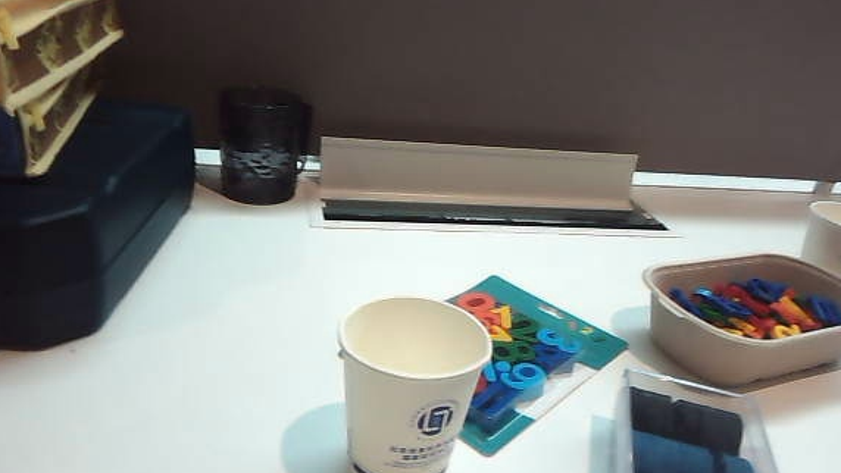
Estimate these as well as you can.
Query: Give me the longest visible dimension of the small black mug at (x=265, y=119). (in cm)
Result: About 11.6 centimeters.
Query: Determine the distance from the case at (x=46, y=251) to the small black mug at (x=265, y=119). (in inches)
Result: About 10.9 inches.
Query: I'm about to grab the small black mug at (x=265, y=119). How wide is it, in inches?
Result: About 3.2 inches.
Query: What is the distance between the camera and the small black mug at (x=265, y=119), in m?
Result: About 0.626 meters.
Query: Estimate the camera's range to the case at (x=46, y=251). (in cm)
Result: About 38.8 centimeters.
